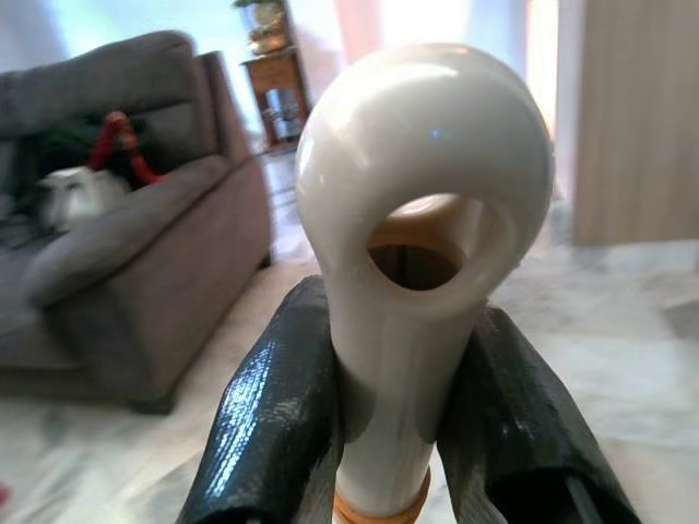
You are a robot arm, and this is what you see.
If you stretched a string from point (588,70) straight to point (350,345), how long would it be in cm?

about 136.4 centimeters

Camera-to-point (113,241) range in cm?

about 93.7 centimeters

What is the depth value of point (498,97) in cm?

about 7.6 centimeters

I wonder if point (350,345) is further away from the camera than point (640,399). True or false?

false

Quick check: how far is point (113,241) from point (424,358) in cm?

about 101.5 centimeters

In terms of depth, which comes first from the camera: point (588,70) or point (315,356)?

point (315,356)

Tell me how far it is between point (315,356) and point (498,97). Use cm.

about 5.2 centimeters

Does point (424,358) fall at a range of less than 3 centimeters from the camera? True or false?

false

